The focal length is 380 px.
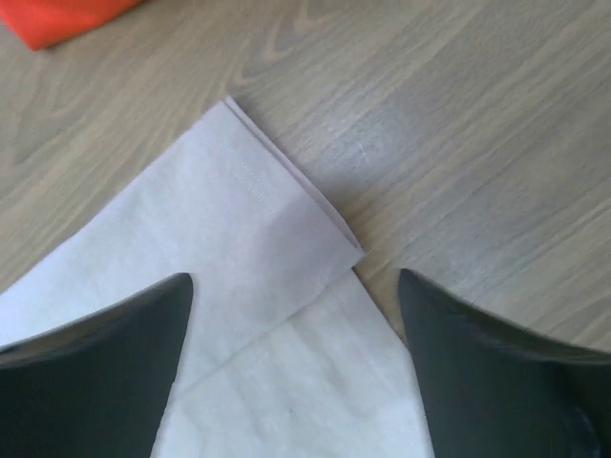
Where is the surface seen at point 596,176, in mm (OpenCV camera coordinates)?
(146, -28, 188)

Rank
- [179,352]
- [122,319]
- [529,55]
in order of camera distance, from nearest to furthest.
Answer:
[122,319] < [179,352] < [529,55]

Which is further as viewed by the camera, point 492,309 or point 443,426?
point 492,309

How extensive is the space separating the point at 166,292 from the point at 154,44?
0.493 ft

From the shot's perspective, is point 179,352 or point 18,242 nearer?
point 179,352

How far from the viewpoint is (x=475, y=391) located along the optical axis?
0.081 meters

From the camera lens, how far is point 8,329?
0.227 meters

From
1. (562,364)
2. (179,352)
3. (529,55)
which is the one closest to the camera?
(562,364)

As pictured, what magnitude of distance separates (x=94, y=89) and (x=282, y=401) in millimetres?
205

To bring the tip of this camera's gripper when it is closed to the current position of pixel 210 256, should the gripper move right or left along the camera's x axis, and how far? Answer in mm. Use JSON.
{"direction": "left", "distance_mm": 49}

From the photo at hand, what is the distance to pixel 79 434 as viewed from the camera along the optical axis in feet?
0.249

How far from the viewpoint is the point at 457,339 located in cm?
9.1

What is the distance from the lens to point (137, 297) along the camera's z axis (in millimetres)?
113

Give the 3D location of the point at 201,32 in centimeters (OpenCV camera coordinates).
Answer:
(-5.6, -10.6, 19.9)

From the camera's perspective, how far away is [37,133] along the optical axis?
213mm

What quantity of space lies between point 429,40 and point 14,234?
0.256 meters

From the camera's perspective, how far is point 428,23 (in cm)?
18.8

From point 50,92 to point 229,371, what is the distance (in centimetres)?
18.8

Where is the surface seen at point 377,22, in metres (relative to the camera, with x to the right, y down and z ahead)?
(0.036, -0.106, 0.190)

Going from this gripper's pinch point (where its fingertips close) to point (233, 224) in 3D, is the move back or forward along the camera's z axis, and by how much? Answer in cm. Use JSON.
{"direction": "forward", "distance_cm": 5.9}

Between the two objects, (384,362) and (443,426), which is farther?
(384,362)

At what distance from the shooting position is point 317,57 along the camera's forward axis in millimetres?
195

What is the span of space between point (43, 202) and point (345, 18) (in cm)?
19.8

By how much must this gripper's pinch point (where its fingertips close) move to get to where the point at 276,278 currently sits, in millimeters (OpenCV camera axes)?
(-12, 6, 59)

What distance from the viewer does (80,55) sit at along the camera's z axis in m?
0.206

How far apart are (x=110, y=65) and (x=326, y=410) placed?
8.96 inches

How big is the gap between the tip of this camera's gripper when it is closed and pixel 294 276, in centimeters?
5.9
